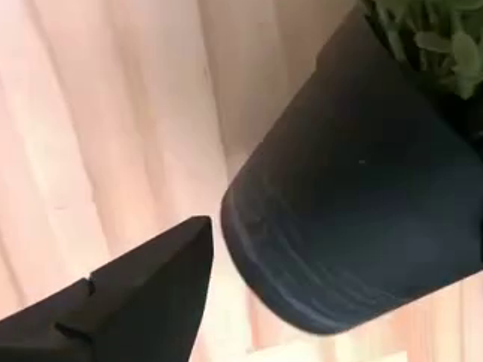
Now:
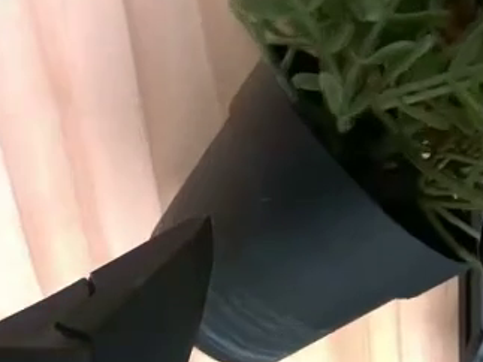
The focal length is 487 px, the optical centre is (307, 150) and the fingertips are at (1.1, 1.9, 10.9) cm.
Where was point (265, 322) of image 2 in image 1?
[352, 291]
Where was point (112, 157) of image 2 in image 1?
[181, 128]
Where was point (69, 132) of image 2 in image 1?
[138, 100]
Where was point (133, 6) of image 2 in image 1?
out of view
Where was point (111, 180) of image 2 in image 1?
[180, 151]
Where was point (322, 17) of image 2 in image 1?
out of view
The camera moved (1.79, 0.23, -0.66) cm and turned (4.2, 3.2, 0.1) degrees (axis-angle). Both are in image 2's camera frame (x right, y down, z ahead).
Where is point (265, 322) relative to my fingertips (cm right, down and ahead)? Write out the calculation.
Match in image 1: (352, 291)
Lens distortion: small
With the camera's turn undone = (352, 291) rotated by (-4.2, -3.2, -0.1) degrees = (326, 330)
Shift in x = 326 - 265 = 61 px
Pixels from centre = 326 - 307 = 19 px
Depth = (focal length * move right - pixels from centre * move ahead) / shift = (487 * 1.79 - 19 * (-0.66)) / 61 = (871.73 - (-12.54)) / 61 = 884.27 / 61 = 14.5 cm
Right of the camera = (x - centre x) * depth / focal length = (265 - 307) * 14.5 / 487 = -1.3 cm
Down from the camera = (y - centre y) * depth / focal length = (322 - 150) * 14.5 / 487 = 5.1 cm
Offset = (right, down, depth) - fingertips = (-1.3, 5.1, 14.5) - (1.1, 1.9, 10.9) = (-2.4, 3.2, 3.6) cm
Between the fingers? no
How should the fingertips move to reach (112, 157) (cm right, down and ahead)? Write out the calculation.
Match in image 1: (181, 128)
Lens distortion: small
With the camera's turn undone = (181, 128) rotated by (-4.2, -3.2, -0.1) degrees = (152, 164)
Shift in x = 152 - 112 = 40 px
Pixels from centre = 152 - 307 = -155 px
Depth = (focal length * move right - pixels from centre * move ahead) / shift = (487 * 1.79 - (-155) * (-0.66)) / 40 = (871.73 - 102.3) / 40 = 769.43 / 40 = 19.2 cm
Right of the camera = (x - centre x) * depth / focal length = (112 - 307) * 19.2 / 487 = -7.7 cm
Down from the camera = (y - centre y) * depth / focal length = (157 - 150) * 19.2 / 487 = 0.3 cm
Offset = (right, down, depth) - fingertips = (-7.7, 0.3, 19.2) - (1.1, 1.9, 10.9) = (-8.8, -1.6, 8.3) cm
Between the fingers? no
